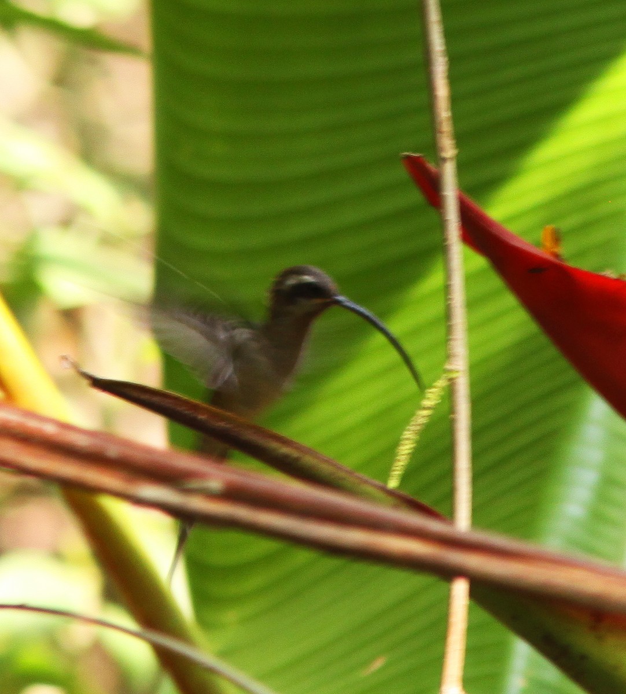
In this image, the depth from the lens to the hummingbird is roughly 43.7 cm.
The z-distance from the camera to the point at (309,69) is 39.0 cm.
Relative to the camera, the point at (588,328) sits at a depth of 29.4 cm.
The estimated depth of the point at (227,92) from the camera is 38.4 cm.
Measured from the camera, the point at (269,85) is 38.5 cm away.
